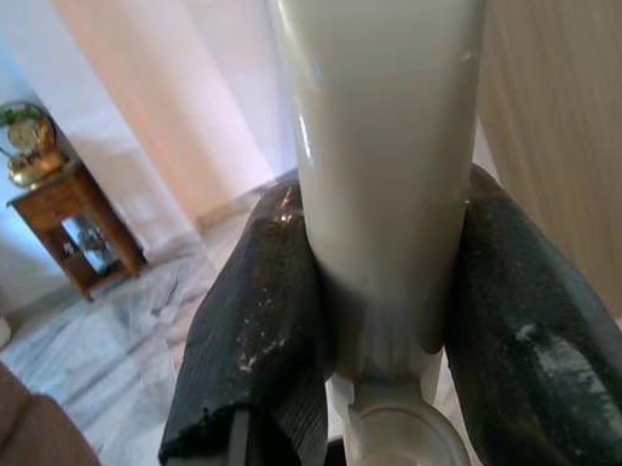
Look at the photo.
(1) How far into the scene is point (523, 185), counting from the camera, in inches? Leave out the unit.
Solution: 39.6
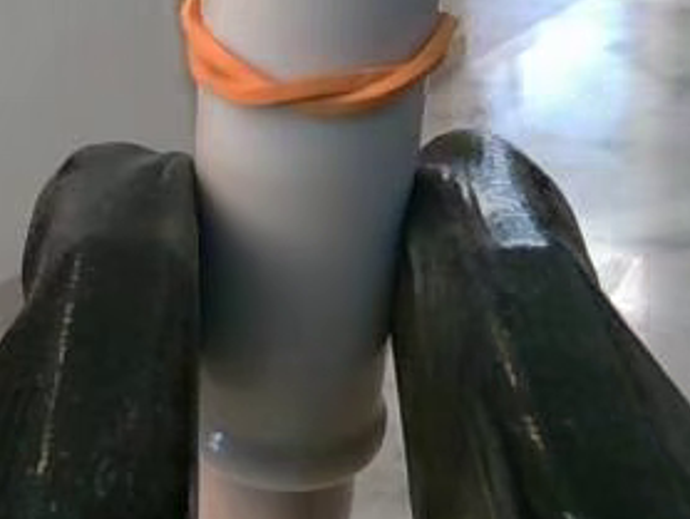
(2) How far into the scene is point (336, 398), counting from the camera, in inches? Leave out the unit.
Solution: 3.9
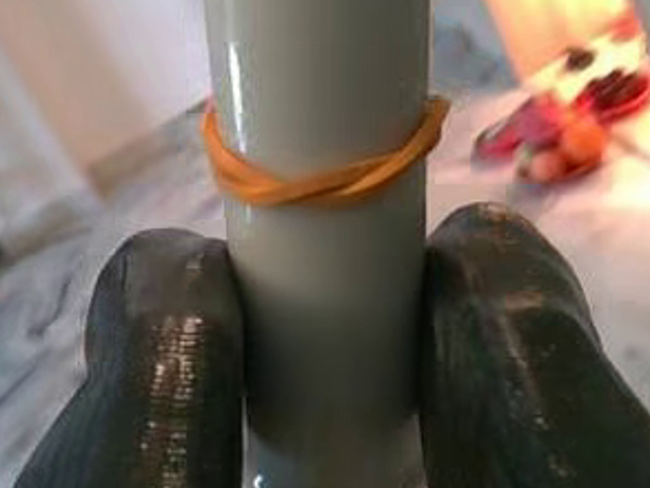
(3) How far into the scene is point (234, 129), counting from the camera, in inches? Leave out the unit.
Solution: 3.2
